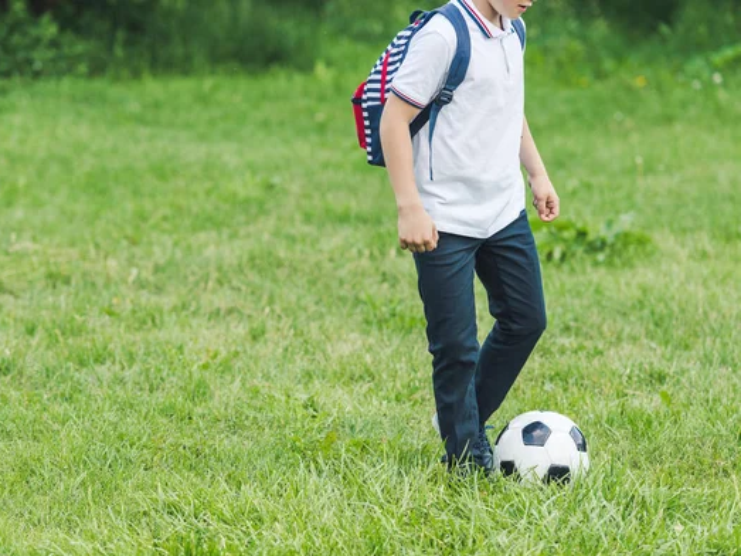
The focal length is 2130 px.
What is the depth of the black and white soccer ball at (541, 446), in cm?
687.5
